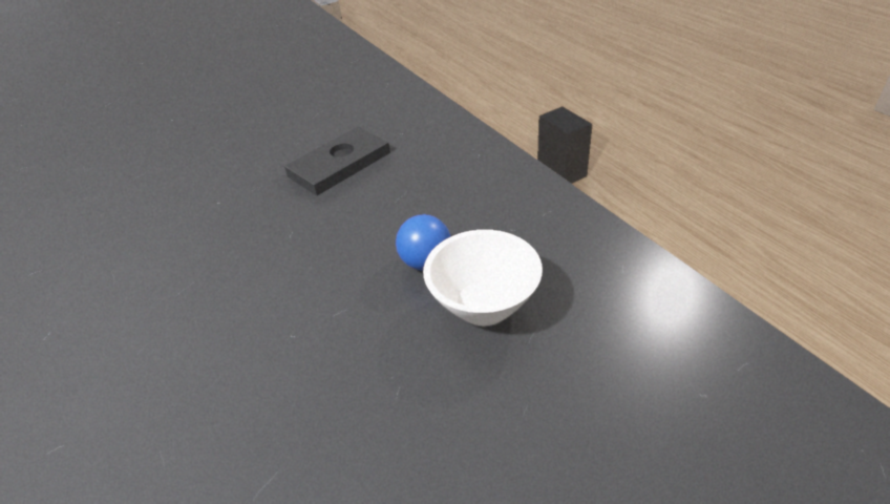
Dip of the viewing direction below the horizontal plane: 42°
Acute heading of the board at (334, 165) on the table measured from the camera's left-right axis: 45°
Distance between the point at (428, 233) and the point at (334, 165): 171 millimeters
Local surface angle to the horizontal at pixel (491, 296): 0°
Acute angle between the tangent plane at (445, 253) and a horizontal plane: 67°
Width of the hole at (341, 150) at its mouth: 25 millimeters
